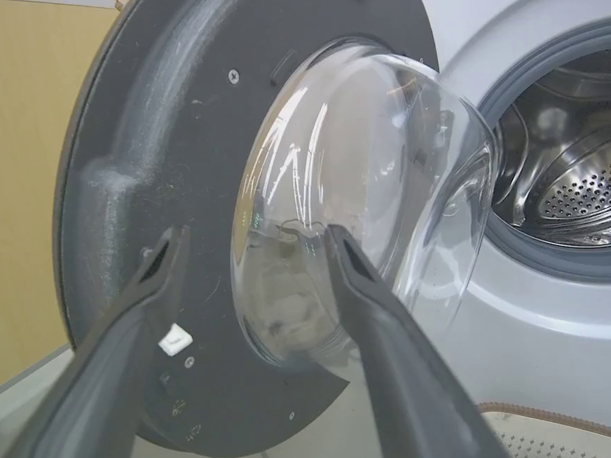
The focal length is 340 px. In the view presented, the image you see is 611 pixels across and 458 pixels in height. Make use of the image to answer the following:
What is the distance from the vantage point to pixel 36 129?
0.562m

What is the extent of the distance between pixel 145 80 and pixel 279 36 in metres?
0.090

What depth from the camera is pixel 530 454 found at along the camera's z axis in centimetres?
52.4

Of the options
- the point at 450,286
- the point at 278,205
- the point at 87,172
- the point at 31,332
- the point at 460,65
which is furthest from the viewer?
the point at 31,332

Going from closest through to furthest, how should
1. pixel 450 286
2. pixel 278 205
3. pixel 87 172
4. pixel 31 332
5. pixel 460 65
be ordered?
pixel 87 172
pixel 278 205
pixel 450 286
pixel 460 65
pixel 31 332

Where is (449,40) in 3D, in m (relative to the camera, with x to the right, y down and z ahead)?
(0.185, -0.243, 0.451)

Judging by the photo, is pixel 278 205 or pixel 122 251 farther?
pixel 278 205

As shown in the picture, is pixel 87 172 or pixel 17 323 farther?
pixel 17 323

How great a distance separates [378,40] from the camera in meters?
0.294

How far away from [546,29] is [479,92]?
0.097 meters

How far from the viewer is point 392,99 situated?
0.251 metres

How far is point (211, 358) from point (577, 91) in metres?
0.874

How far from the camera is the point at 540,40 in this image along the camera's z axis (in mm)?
432

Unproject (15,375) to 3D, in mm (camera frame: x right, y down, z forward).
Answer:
(-570, 293, 606)

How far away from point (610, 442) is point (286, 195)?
58.9 cm

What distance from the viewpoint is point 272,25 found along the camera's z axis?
0.661 feet

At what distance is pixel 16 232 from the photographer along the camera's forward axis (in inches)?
22.19

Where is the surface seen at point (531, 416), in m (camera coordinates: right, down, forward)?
(0.315, 0.263, 0.514)

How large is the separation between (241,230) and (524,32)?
451 mm

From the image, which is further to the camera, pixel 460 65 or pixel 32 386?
pixel 32 386

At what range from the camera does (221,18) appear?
0.576ft

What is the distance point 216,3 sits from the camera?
17.6 centimetres

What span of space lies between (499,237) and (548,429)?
0.275 meters
